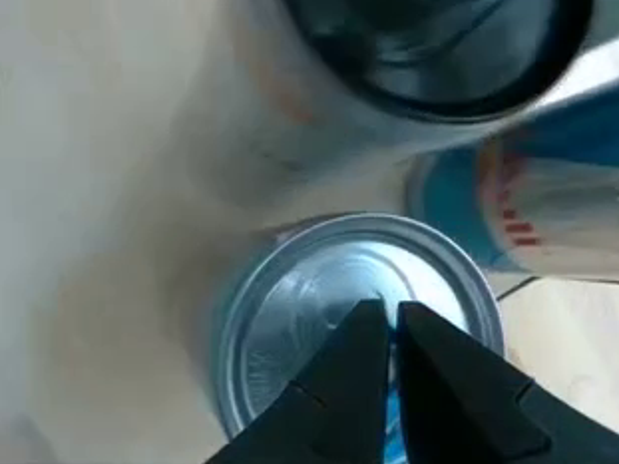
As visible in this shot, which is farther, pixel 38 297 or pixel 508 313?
pixel 508 313

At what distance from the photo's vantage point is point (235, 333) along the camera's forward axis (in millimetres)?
127

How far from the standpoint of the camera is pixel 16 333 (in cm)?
22.1

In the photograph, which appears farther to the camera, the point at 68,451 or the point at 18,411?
the point at 18,411

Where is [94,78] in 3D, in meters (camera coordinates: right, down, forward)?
(-0.075, -0.053, 0.229)

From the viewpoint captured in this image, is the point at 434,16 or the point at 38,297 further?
the point at 38,297

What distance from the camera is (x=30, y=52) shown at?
0.224 meters

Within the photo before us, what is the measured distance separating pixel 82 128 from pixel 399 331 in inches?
6.64

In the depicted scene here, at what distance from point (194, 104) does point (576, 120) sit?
0.137 m

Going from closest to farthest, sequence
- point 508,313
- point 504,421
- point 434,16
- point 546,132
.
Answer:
1. point 504,421
2. point 434,16
3. point 546,132
4. point 508,313

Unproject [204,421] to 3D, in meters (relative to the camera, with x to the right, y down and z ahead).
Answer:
(-0.037, 0.067, 0.234)

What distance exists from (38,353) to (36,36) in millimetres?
108

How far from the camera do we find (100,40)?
230mm

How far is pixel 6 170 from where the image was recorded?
8.74 inches

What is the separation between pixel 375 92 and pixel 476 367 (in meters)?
0.040

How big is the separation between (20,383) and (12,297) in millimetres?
29

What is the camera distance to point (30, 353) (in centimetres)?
22.2

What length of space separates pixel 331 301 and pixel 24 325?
13.9 cm

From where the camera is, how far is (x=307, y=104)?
0.323 feet

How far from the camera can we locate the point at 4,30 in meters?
0.223

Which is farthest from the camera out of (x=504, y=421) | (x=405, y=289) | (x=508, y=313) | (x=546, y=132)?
(x=508, y=313)

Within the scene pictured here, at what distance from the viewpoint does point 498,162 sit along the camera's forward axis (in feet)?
0.593

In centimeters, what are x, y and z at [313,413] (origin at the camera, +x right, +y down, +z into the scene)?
(0.1, 1.9, 6.8)
